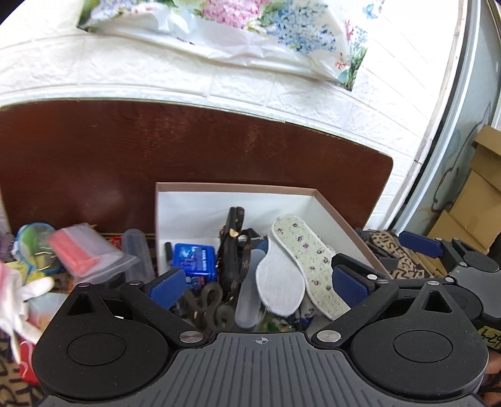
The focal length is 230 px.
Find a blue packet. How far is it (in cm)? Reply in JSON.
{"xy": [195, 258], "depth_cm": 29.4}
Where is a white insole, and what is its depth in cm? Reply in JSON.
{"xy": [278, 285], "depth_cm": 29.9}
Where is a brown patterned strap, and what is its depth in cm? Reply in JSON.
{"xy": [231, 244], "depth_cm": 30.6}
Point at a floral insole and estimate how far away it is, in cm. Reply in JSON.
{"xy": [301, 247], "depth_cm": 37.3}
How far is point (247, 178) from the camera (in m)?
0.40
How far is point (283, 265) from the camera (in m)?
0.34
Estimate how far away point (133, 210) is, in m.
0.34
